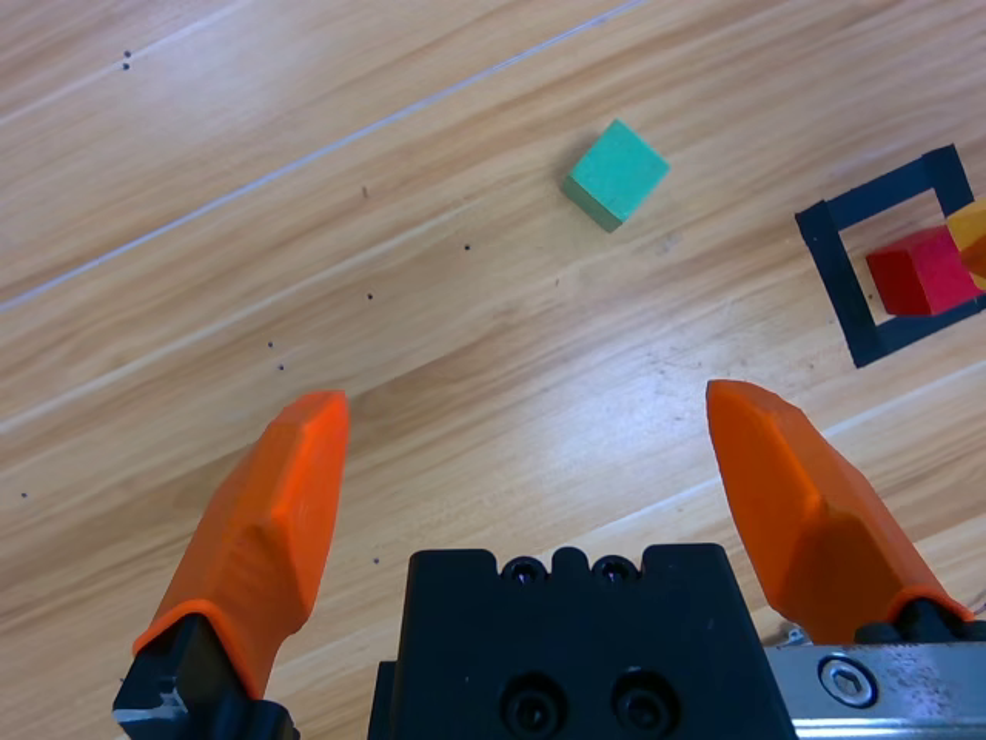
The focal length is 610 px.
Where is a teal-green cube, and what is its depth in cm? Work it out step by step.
Position in the image: (617, 173)
Edge pixels: (587, 151), (642, 201)
Size in pixels = √((642 − 587)² + (201 − 151)²) = 74 px
Actual size ≈ 4.0 cm
Depth = focal length × actual size / size in pixels = 610 × 4.0 / 74 = 33.0 cm
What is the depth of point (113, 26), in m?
0.36
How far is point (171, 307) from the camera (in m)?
0.38
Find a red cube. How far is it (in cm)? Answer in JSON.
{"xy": [920, 270], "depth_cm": 32.5}
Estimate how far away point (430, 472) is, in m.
0.38
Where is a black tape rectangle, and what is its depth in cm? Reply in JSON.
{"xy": [826, 252], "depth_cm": 36.7}
